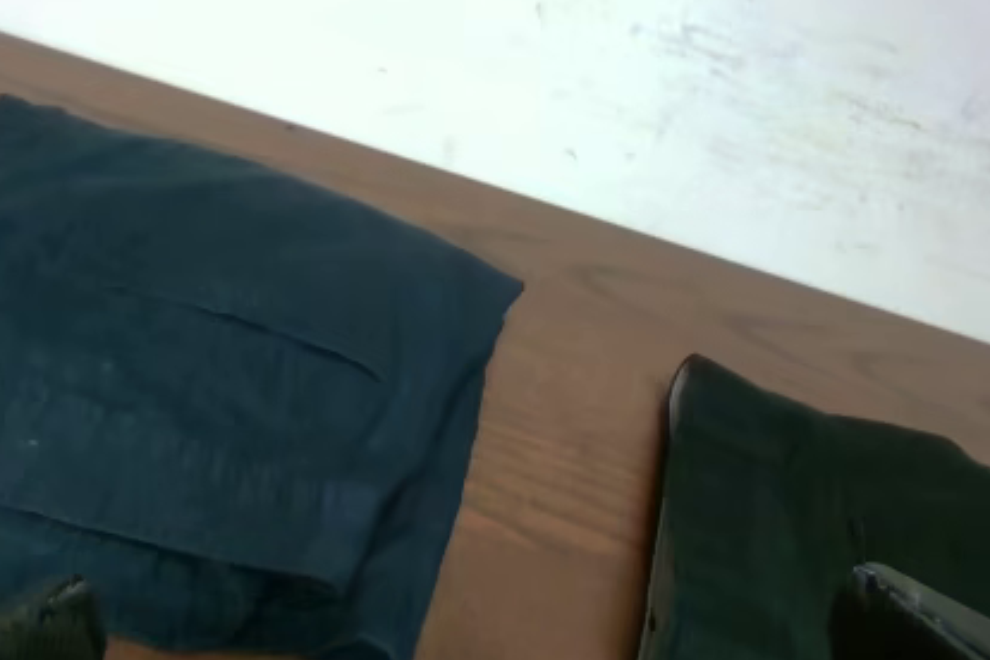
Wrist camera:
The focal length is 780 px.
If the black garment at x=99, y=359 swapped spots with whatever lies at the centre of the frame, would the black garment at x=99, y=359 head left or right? Right
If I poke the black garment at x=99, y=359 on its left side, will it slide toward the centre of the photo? Yes
